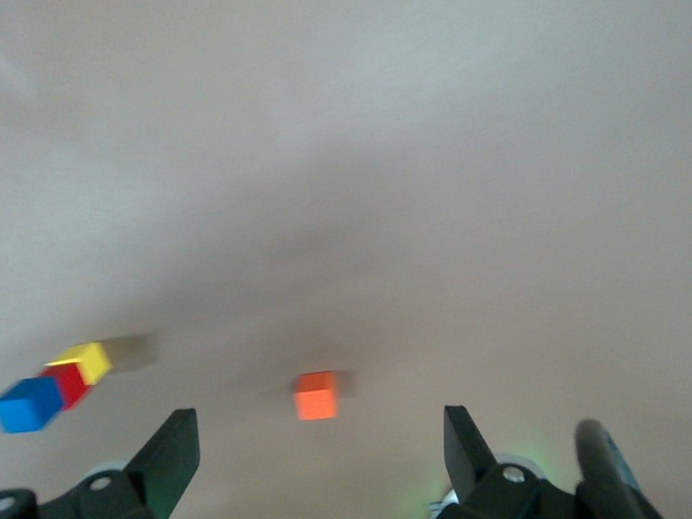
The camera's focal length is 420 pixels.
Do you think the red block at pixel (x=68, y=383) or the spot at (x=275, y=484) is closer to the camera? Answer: red block at pixel (x=68, y=383)
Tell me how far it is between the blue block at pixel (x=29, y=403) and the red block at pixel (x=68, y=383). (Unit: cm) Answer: 6.0
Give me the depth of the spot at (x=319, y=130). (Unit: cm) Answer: 54.3
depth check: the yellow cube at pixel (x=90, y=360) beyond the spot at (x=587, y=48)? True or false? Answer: true
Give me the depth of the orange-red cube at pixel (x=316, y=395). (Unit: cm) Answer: 62.0
